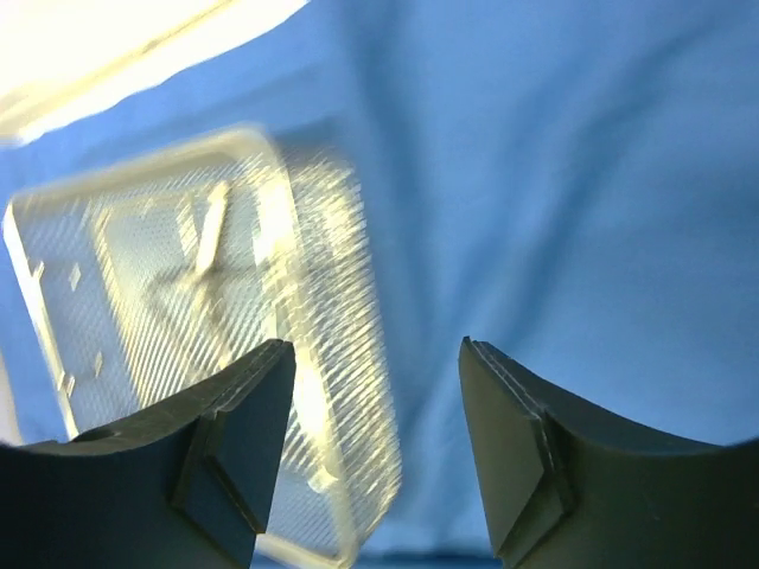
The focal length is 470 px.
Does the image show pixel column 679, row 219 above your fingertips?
Yes.

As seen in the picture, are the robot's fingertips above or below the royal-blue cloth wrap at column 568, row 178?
Below.

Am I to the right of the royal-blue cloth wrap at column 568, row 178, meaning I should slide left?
No.

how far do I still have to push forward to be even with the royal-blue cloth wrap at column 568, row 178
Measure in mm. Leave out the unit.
87

